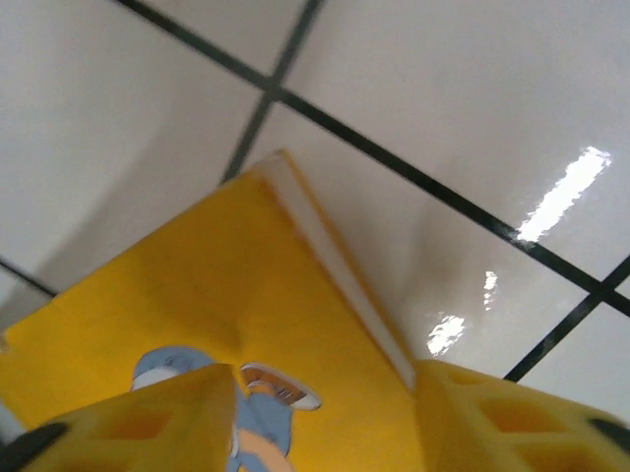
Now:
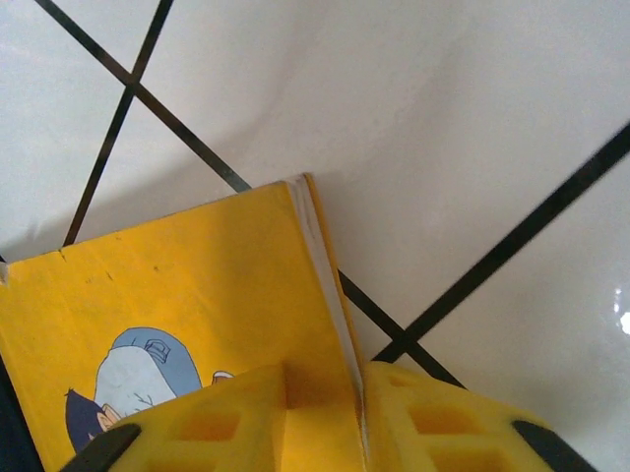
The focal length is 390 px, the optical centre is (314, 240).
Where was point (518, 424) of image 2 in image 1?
on the gripper
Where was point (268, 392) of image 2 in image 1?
on the gripper
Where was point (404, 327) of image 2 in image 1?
[268, 76]
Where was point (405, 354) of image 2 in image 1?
[275, 103]
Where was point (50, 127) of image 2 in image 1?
out of view
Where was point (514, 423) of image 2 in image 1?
on the gripper
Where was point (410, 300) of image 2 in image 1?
[268, 45]
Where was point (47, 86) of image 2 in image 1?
out of view
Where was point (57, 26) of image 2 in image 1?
out of view
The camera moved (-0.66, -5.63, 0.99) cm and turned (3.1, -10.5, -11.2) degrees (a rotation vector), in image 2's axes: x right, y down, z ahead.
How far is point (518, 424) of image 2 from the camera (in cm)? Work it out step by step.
In image 1: it moves with the camera, so can't triangulate
Estimated depth ≈ 6.2 cm
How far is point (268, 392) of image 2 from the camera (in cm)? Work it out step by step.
In image 1: it moves with the camera, so can't triangulate
Estimated depth ≈ 7.5 cm
